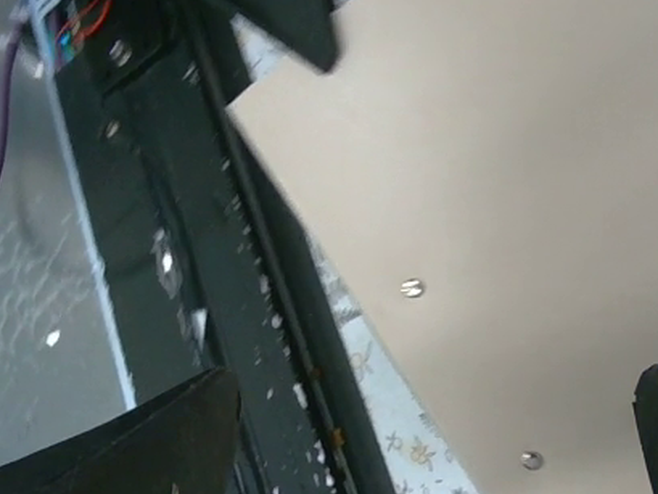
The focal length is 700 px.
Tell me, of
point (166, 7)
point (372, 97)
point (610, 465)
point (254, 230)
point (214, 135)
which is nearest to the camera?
point (610, 465)

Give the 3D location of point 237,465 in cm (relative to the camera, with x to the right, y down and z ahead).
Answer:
(-5.3, 13.1, 42.1)

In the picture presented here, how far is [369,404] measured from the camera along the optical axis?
384mm

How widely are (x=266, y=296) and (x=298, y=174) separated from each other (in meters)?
0.156

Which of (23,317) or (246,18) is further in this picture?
(23,317)

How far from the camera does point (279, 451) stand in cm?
40.9

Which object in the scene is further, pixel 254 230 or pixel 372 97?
pixel 254 230

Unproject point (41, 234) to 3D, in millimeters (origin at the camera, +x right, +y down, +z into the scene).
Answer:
(-210, -8, 557)

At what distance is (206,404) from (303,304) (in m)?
0.292

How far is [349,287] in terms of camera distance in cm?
28.5

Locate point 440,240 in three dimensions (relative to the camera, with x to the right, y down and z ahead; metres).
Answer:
(0.043, -0.002, 0.267)

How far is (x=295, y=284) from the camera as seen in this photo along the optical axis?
0.430m

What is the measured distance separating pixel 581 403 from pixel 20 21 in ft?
1.836

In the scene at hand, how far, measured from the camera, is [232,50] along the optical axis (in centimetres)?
49.6

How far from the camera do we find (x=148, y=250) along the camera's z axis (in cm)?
49.3

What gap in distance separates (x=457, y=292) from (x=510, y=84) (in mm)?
80

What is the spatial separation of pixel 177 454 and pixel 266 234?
0.335 meters

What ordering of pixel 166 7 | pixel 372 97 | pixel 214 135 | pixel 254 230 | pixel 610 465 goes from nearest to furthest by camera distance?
pixel 610 465 < pixel 372 97 < pixel 254 230 < pixel 214 135 < pixel 166 7

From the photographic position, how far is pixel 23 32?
2.019 feet

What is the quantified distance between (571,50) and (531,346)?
110 mm

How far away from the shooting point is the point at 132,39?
1.758 ft

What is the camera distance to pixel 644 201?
23.7 cm
